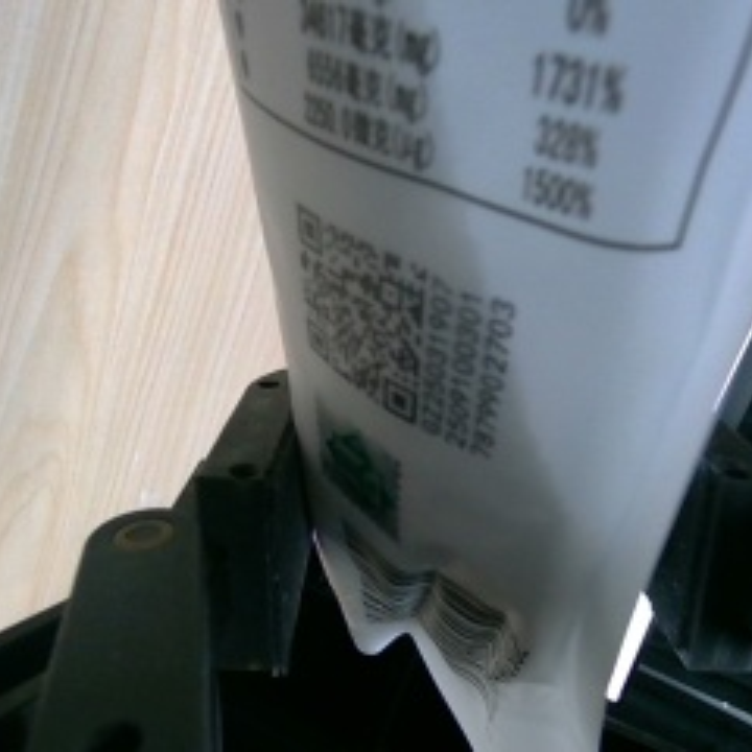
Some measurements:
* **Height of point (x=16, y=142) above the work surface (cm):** 0.0
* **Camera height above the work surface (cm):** 15.2
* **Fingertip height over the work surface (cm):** 13.8
